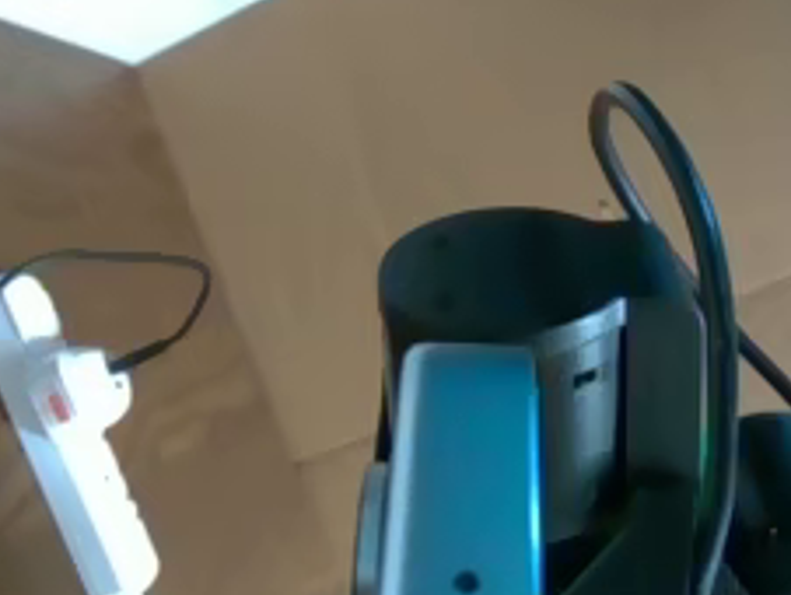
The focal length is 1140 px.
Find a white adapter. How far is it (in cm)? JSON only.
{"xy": [68, 397], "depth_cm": 65.8}
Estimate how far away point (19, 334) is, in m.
0.671
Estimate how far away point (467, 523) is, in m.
0.095
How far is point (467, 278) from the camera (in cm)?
25.8
